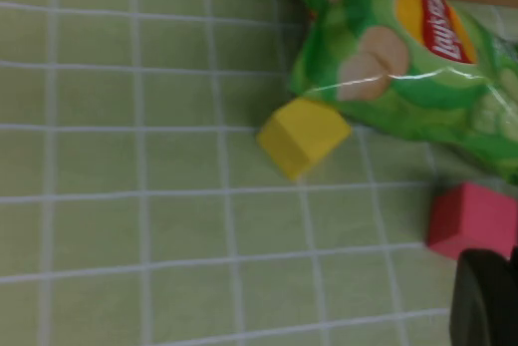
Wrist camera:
From this photo, how wide is the yellow foam cube at pixel (305, 130)? 4.7 cm.
How long would a straight line from the magenta cube at pixel (473, 216) to the green bag at pixel (391, 55) be? 10.9 cm.
